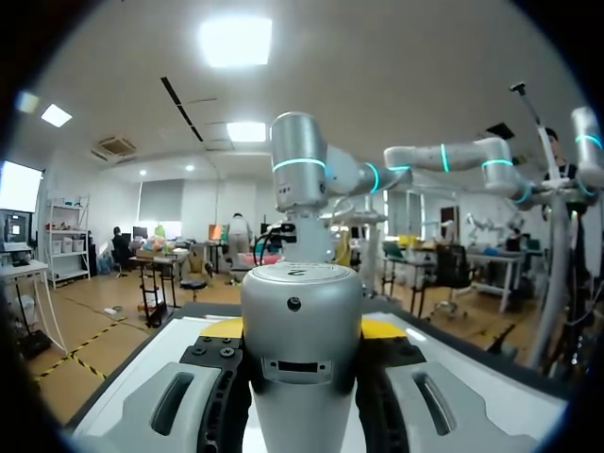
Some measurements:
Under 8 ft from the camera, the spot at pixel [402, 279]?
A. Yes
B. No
B.
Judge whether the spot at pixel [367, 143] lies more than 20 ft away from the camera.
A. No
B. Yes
A.
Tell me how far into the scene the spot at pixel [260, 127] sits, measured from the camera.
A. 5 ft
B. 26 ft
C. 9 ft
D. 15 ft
C.
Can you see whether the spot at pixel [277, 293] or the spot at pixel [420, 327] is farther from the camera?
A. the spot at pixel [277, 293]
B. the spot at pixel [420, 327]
B.
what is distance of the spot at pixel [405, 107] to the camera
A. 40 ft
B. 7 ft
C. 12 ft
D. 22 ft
B.
